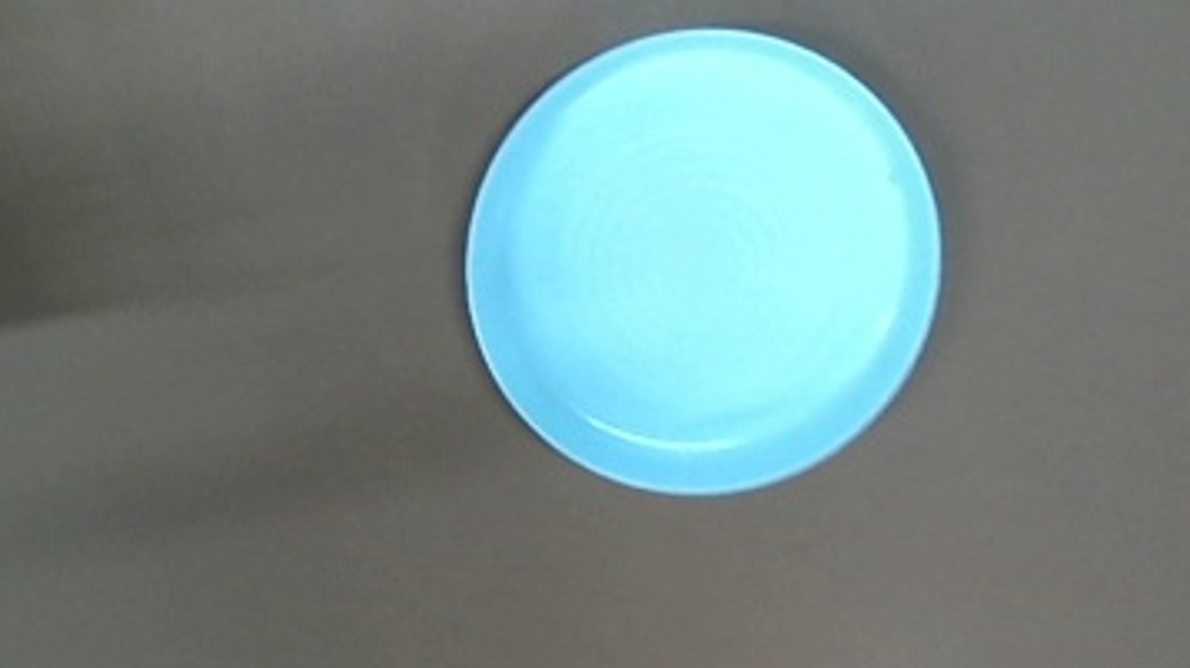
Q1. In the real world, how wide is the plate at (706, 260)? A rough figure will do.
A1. Just about 19 cm.

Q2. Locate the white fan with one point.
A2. This image doesn't seem to have a white fan in it.

